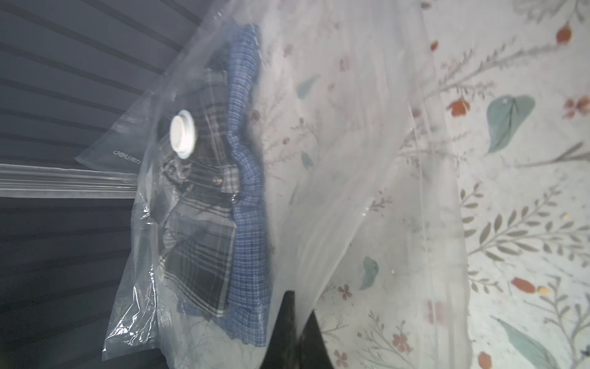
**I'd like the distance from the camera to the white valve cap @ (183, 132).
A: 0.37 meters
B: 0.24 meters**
B

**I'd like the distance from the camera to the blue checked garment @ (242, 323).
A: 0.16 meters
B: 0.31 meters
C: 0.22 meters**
C

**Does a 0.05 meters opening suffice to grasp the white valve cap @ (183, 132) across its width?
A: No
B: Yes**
B

